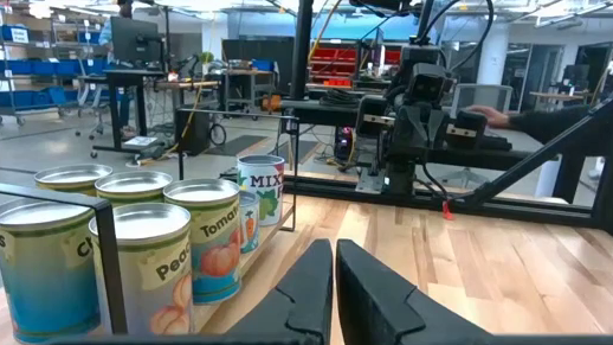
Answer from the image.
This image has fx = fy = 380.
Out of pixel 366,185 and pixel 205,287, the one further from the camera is pixel 366,185.
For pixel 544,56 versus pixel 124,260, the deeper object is pixel 544,56.
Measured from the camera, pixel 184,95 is 506.0 cm away.
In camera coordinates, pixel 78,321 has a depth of 27.5 cm.
